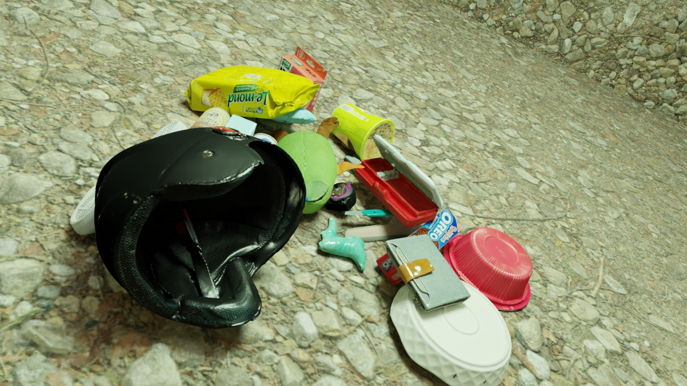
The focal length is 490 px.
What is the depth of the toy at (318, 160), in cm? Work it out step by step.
Edge pixels: (309, 131), (340, 210)
Physical size ≈ 16.2 cm
Apparent size = √((340 - 309)² + (210 - 131)²) = 85 px
Depth = focal length · physical size / apparent size = 490 · 16.2 / 85 = 93.4 cm
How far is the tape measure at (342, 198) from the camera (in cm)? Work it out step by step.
Edge pixels: (326, 202), (355, 202)
Physical size ≈ 5.6 cm
Apparent size = 355 - 326 = 29 px
Depth = focal length · physical size / apparent size = 490 · 5.6 / 29 = 94.6 cm
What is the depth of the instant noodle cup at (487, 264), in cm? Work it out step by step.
Edge pixels: (451, 239), (528, 301)
Physical size ≈ 19.4 cm
Apparent size = √((528 - 451)² + (301 - 239)²) = 99 px
Depth = focal length · physical size / apparent size = 490 · 19.4 / 99 = 96.0 cm
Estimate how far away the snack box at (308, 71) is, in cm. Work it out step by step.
Edge pixels: (283, 56), (314, 106)
Physical size ≈ 13.7 cm
Apparent size = √((314 - 283)² + (106 - 56)²) = 59 px
Depth = focal length · physical size / apparent size = 490 · 13.7 / 59 = 113.8 cm
